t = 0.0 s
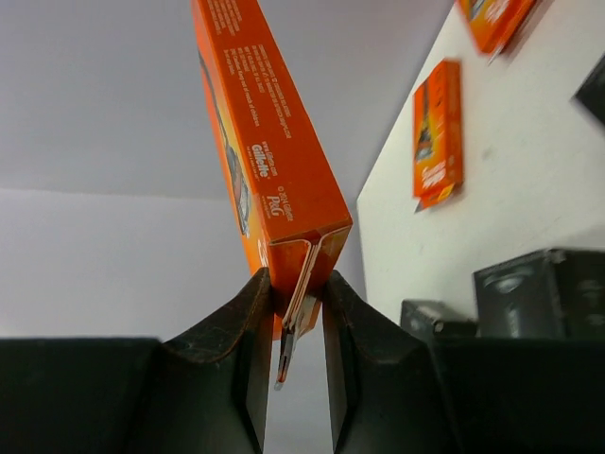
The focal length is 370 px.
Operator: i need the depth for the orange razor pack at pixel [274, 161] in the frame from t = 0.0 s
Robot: 105 mm
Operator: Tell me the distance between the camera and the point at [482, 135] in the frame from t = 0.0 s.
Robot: 445 mm
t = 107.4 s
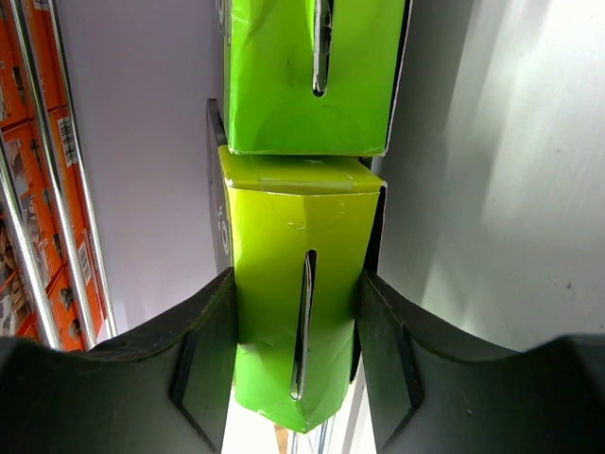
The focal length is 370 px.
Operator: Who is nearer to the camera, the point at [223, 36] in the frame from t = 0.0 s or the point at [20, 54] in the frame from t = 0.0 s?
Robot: The point at [223, 36] in the frame from t = 0.0 s
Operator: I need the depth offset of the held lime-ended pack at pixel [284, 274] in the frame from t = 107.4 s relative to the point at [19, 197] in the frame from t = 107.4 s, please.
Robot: -79 mm
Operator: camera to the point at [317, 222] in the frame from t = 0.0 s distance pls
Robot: 96 mm
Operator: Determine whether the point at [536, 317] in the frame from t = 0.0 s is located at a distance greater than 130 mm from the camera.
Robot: Yes
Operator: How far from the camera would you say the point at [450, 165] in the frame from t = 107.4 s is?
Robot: 140 mm
